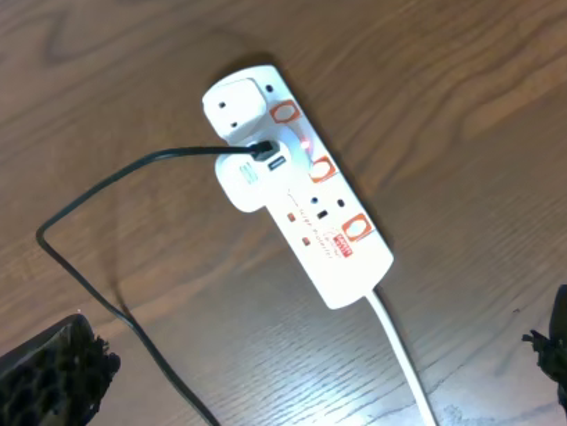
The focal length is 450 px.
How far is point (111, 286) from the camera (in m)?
0.400
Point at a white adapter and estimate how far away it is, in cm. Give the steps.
Pixel: (290, 182)
Edge pixels: (219, 81), (359, 299)
Size in the image = sqrt((359 - 219)**2 + (299 - 81)**2) = 259 px
True size ~ 20.7 cm
Depth = focal length * true size / size in the image = 450 * 20.7 / 259 = 36.0 cm
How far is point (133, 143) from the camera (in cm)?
40.1
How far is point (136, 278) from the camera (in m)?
0.397
